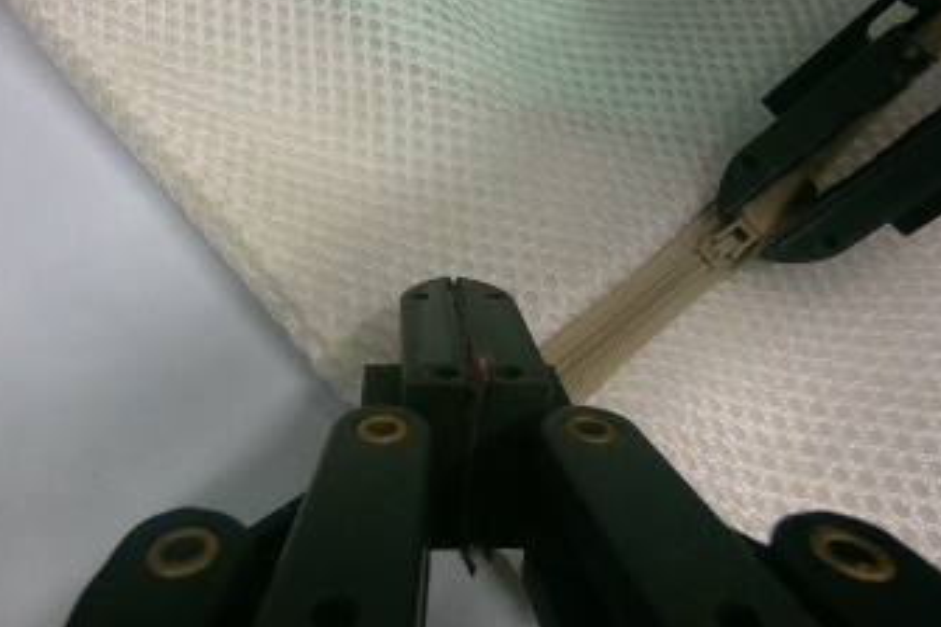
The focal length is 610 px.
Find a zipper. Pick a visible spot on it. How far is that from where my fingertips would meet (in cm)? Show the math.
Where the fingertips would meet: at (446, 354), depth ≈ 11.4 cm
Zipper: at (701, 256), depth ≈ 13.1 cm
Ahead = object depth - fingertip depth = 13.1 - 11.4 = 1.7 cm
Right of the fingertips ≈ 5.7 cm
Down from the fingertips ≈ -2.0 cm
Straight-line distance = sqrt(ahead^2 + right^2 + down^2) = sqrt(1.7^2 + 5.7^2 + (-2.0)^2) = 6.3 cm
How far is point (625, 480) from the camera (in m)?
0.06
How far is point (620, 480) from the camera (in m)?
0.06
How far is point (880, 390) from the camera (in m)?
0.12
